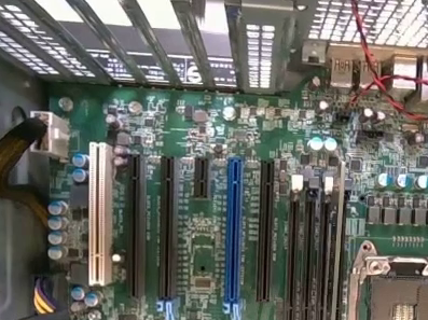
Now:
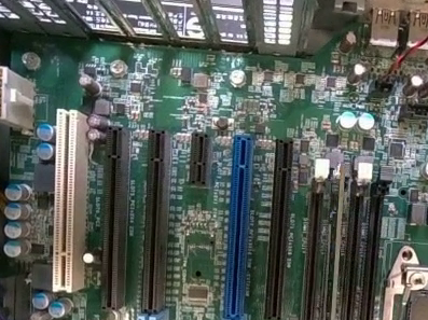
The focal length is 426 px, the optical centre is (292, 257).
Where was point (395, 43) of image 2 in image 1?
[349, 84]
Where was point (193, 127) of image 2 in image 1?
[195, 152]
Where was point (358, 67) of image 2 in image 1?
[322, 103]
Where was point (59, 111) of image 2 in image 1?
[91, 144]
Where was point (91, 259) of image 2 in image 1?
[118, 258]
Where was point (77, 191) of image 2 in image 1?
[106, 205]
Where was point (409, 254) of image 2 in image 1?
[368, 247]
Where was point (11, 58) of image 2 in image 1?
[49, 102]
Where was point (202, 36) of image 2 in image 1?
[200, 80]
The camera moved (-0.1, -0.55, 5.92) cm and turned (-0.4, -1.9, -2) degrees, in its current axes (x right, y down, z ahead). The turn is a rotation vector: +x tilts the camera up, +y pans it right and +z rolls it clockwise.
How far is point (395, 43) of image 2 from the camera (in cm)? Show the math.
In image 1: (349, 84)
Lens distortion: small
With the camera's turn undone = (349, 84) rotated by (0.4, 1.9, 2) degrees = (370, 82)
Parallax in y = 82 - 43 = 39 px
Pixels from centre = 82 - 257 = -175 px
Depth = (focal length * move down - pixels from centre * move ahead) / parallax = (426 * (-0.55) - (-175) * 5.92) / 39 = (-234.3 - (-1036)) / 39 = 801.7 / 39 = 20.6 cm
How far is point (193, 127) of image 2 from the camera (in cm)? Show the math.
In image 1: (195, 152)
Lens distortion: small
With the camera's turn undone = (195, 152) rotated by (0.4, 1.9, 2) degrees = (213, 147)
Parallax in x = 213 - 193 = 20 px
Pixels from centre = 213 - 292 = -79 px
Depth = (focal length * move right - pixels from centre * move ahead) / parallax = (426 * (-0.1) - (-79) * 5.92) / 20 = (-42.6 - (-467.68)) / 20 = 425.08 / 20 = 21.3 cm
